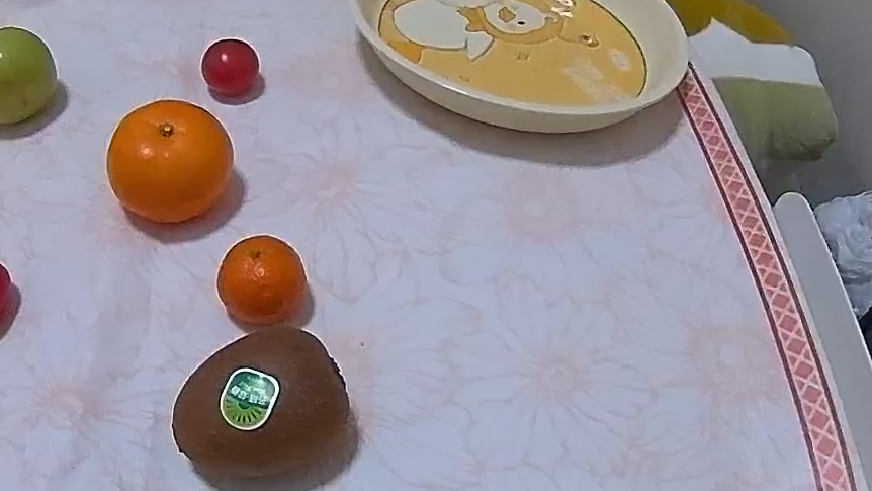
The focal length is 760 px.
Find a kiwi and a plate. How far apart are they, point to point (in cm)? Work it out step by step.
Kiwi: at (263, 415), depth ~ 25.3 cm
Plate: at (369, 15), depth ~ 40.3 cm
Gap in the image plane ~ 21.6 cm
Depth gap = 40.3 - 25.3 = 15.0 cm
Distance = sqrt(gap in the image plane**2 + depth gap**2) = sqrt(21.6**2 + 15.0**2) = 26.3 cm
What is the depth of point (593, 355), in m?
0.313
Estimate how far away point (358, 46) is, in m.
0.420
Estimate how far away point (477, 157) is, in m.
0.373
